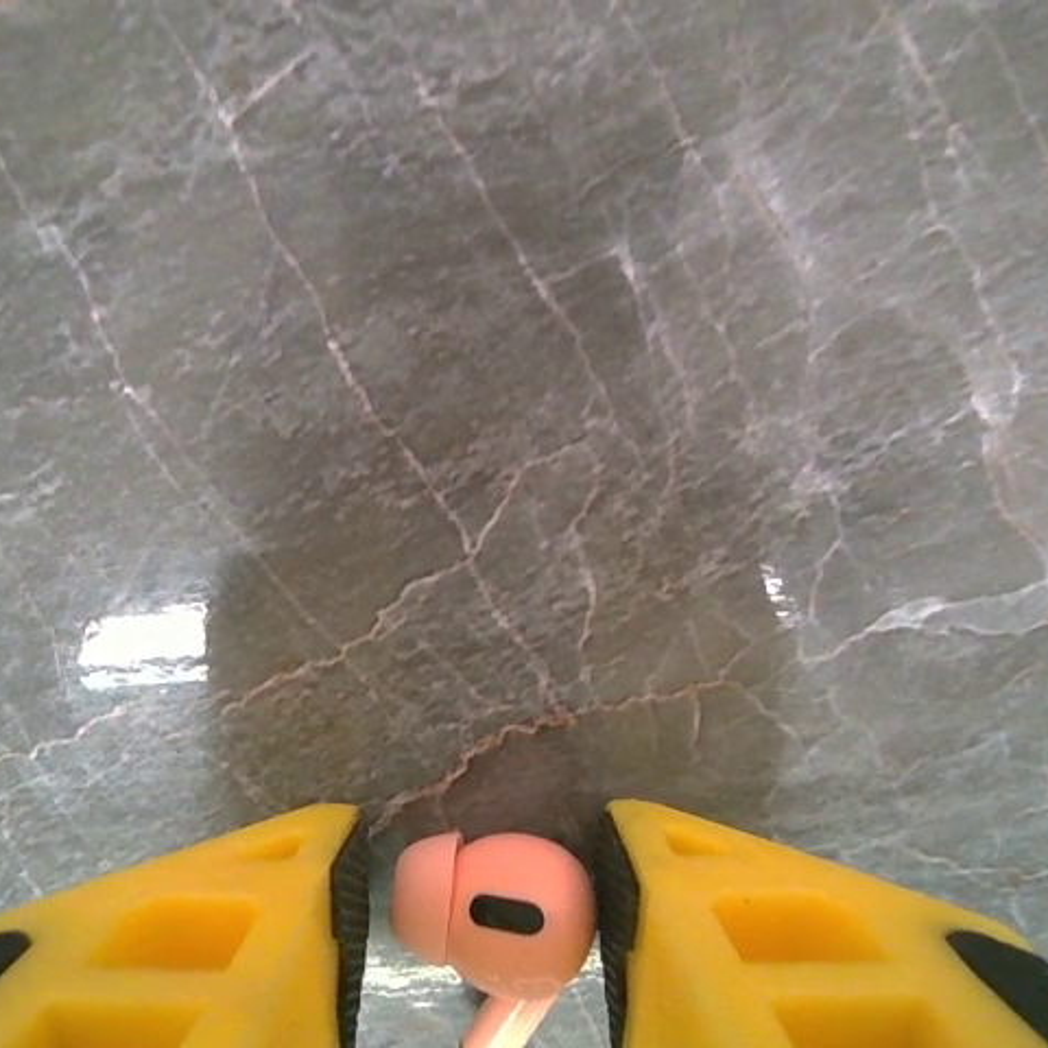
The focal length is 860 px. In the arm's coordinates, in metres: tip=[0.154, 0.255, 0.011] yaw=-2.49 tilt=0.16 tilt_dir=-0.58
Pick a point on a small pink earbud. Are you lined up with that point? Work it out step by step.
Small pink earbud: at (496, 907)
Going straight down, the gripper lands at: (485, 837)
Error right in the image ≈ 0.001 m
Error up in the image ≈ 0.000 m
Image right, in the arm's axes = (cos(yaw), sin(yaw)) = (cos(-2.49), sin(-2.49)) = (-0.795, -0.606)
Image up, in the arm's axes = (-sin(yaw), cos(yaw)) = (0.606, -0.795)
Move = error right × image right + error up × image up = 0.001 × (-0.795, -0.606) + 0.000 × (0.606, -0.795) = (-0.001, -0.001) m
Goal = tip + move = (0.154, 0.255) + (-0.001, -0.001) = (0.153, 0.254) m
Distance to move = √((-0.001)² + (-0.001)²) = 0.001 m
Lined up (within 0.02 m)? 0.001 < 0.02, so yes
